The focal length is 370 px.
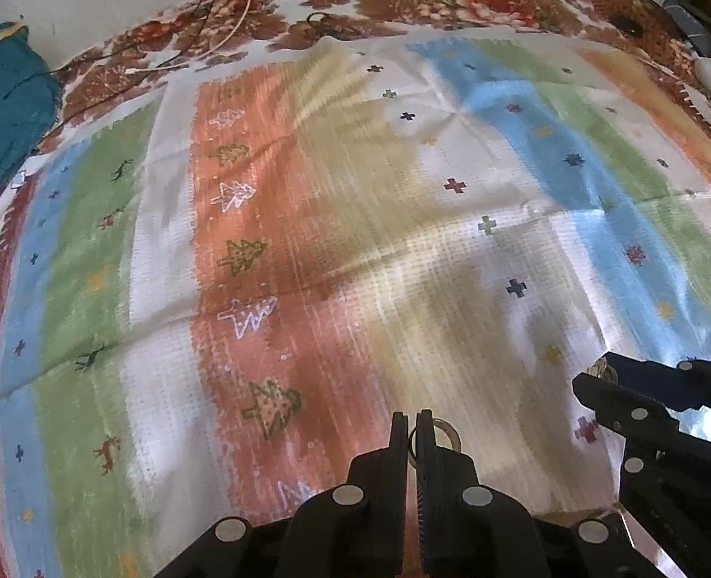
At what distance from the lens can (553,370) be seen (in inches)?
8.76

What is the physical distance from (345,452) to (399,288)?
117mm

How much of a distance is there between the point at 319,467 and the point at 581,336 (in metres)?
0.203

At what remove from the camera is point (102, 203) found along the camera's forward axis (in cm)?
34.1

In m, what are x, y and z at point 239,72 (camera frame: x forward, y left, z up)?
(0.453, 0.175, 0.311)

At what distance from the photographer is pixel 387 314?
0.837 ft

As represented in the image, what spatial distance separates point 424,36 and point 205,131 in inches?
14.81

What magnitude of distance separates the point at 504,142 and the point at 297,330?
0.907 ft

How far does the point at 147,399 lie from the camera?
0.731 feet

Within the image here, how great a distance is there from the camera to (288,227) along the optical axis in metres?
0.299

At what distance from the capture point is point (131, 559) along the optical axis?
0.167 meters

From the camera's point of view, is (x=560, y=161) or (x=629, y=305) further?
(x=560, y=161)

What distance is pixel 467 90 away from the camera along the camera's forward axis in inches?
15.76

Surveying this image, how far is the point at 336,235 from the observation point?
287 mm

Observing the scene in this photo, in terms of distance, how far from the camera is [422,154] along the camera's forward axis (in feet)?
1.088

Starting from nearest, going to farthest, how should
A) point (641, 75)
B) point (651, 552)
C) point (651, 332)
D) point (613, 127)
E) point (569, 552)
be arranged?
1. point (569, 552)
2. point (651, 552)
3. point (651, 332)
4. point (613, 127)
5. point (641, 75)

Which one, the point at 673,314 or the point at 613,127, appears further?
the point at 613,127

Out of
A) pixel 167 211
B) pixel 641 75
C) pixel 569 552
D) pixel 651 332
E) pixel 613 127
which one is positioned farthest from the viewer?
pixel 641 75

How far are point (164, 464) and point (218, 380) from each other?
70 millimetres

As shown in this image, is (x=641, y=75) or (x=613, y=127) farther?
(x=641, y=75)

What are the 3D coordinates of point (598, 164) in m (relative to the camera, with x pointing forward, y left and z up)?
(0.324, -0.253, 0.144)

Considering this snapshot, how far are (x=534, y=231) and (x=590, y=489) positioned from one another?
0.653ft

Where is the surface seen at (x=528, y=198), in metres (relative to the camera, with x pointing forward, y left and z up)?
(0.297, -0.148, 0.084)
